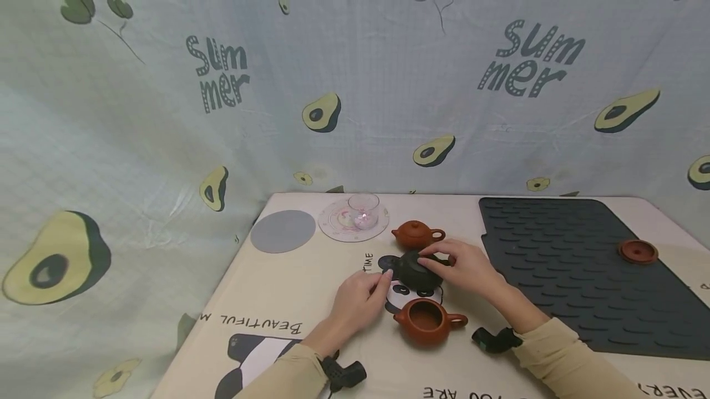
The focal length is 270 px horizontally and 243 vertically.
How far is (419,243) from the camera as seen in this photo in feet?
1.830

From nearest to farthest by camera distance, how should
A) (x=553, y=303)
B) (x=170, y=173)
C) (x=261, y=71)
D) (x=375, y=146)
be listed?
(x=170, y=173), (x=553, y=303), (x=261, y=71), (x=375, y=146)

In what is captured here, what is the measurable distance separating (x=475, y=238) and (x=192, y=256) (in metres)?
0.564

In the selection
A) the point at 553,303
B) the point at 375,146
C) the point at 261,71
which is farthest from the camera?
the point at 375,146

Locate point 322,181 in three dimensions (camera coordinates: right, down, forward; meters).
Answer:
(-0.099, -0.057, 0.731)

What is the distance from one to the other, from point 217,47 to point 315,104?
0.662ft

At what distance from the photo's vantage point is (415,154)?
0.634m

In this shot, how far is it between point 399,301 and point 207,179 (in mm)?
439

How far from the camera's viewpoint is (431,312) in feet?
1.651

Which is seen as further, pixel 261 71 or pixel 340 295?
pixel 261 71

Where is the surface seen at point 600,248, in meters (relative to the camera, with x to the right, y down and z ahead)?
(0.507, 0.112, 0.554)

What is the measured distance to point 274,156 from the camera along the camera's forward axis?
68.0 centimetres

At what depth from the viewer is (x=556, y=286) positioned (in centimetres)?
49.3

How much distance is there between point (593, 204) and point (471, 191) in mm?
292

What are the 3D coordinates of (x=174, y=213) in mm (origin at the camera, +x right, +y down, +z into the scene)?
(-278, 23, 403)

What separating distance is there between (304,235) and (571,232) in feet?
1.987

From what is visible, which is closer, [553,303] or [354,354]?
[354,354]

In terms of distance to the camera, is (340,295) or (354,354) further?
(340,295)

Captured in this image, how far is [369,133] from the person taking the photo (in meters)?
0.602

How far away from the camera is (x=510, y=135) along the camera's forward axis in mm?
594

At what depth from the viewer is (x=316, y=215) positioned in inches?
26.69

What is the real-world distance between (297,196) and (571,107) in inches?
26.15

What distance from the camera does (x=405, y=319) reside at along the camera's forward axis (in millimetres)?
410
